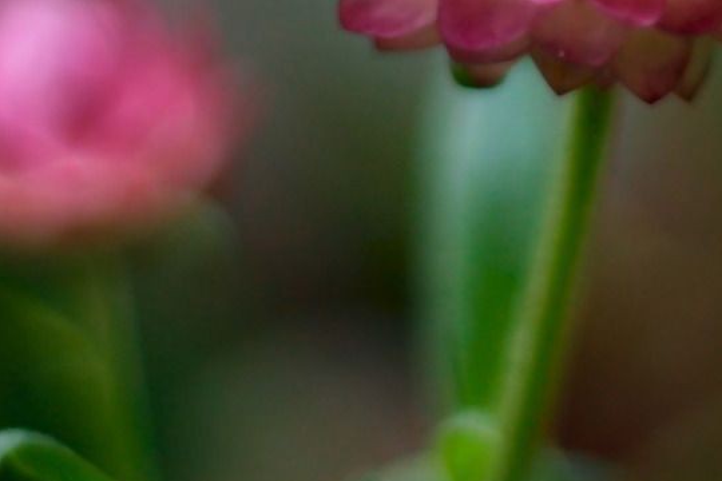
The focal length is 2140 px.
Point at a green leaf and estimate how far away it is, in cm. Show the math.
Pixel: (480, 223)
Edges: (452, 409), (514, 72)
Size in pixels = √((514 - 452)² + (409 - 72)²) = 343 px
Actual size ≈ 2.3 cm
Distance = focal length · actual size / size in pixels = 2140 · 2.3 / 343 = 14.3 cm
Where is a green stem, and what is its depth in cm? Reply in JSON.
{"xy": [121, 366], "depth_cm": 14.6}
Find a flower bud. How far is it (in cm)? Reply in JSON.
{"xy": [52, 112], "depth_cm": 14.6}
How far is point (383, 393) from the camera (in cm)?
19.8
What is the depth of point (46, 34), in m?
0.15
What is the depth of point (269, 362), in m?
0.20
